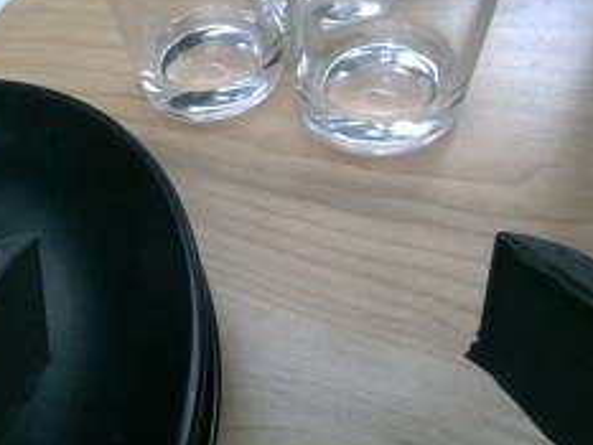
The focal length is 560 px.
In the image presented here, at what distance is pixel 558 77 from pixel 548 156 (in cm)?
4.3

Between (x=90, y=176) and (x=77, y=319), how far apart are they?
4.6 centimetres

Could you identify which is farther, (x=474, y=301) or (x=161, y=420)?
(x=474, y=301)

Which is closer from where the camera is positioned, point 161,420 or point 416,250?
point 161,420

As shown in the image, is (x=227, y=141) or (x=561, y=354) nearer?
(x=561, y=354)

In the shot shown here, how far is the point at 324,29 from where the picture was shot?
0.576 ft

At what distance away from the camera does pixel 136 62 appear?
0.22m

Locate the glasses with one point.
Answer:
[372, 82]

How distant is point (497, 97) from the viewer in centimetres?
22.9

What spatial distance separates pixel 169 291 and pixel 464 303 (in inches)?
3.59

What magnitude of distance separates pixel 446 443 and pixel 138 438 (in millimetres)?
81

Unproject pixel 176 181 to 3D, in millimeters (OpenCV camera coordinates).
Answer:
(-47, -16, 213)

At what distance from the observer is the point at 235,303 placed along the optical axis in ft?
0.59

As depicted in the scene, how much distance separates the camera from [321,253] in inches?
7.49

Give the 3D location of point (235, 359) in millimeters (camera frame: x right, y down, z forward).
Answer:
(-19, 42, 169)

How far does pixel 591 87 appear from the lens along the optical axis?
0.752 feet

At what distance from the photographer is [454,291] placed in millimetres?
180

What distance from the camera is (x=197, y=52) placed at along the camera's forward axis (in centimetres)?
20.1
